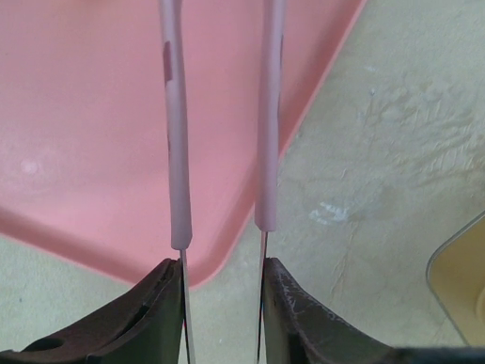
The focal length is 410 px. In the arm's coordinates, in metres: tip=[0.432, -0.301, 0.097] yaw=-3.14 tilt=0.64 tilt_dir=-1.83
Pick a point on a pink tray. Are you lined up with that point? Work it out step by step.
Pink tray: pixel (2, 79)
Going straight down, the gripper lands at: (203, 215)
Offset right in the image ≈ -0.093 m
Offset up in the image ≈ 0.069 m
Image right, in the arm's axes = (cos(yaw), sin(yaw)) = (cos(-3.14), sin(-3.14)) = (-1.000, -0.002)
Image up, in the arm's axes = (-sin(yaw), cos(yaw)) = (0.002, -1.000)
Move = offset right · image right + offset up · image up = -0.093 · (-1.000, -0.002) + 0.069 · (0.002, -1.000) = (0.093, -0.069) m
Target = tip + move = (0.432, -0.301) + (0.093, -0.069) = (0.525, -0.370) m
Distance to move = √(0.093² + (-0.069)²) = 0.116 m
Lined up (within 0.02 m)? 0.116 ≥ 0.02, so no
